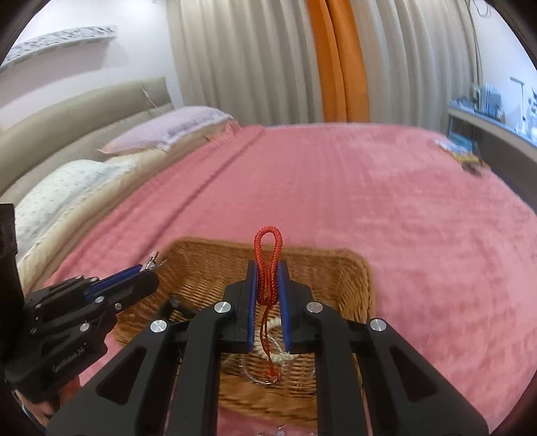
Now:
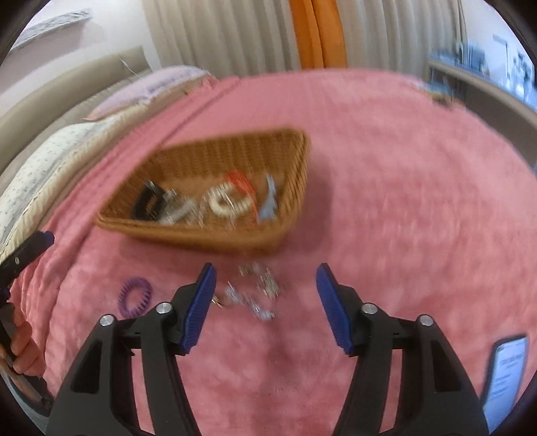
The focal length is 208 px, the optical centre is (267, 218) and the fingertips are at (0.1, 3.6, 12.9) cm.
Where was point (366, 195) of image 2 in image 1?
[415, 329]
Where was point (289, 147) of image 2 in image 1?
[346, 278]
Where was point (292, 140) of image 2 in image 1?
[351, 273]
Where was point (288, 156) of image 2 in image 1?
[343, 287]
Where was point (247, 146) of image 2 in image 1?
[294, 264]
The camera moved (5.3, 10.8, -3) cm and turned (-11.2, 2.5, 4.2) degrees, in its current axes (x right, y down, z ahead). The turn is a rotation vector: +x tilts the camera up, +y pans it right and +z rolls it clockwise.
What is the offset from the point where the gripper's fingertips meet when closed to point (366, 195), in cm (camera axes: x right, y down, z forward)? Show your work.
Same point in image 1: (415, 329)
Lens distortion: too large to triangulate
Estimated depth ≈ 22.8 cm
Right of the camera ≈ 11.8 cm
Down from the camera ≈ -2.8 cm
Offset = (right, down, depth) − fingertips = (11.8, -2.8, 22.8) − (0.1, 3.6, 12.9) = (11.7, -6.4, 9.9) cm
If I closed now, would that point be between the fingertips? no
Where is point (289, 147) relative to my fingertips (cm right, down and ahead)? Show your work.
Same point in image 1: (346, 278)
Lens distortion: too large to triangulate
Estimated depth ≈ 26.1 cm
Right of the camera ≈ 2.8 cm
Down from the camera ≈ -9.3 cm
Offset = (right, down, depth) − fingertips = (2.8, -9.3, 26.1) − (0.1, 3.6, 12.9) = (2.7, -12.9, 13.2) cm
If I closed now, would that point be between the fingertips? no
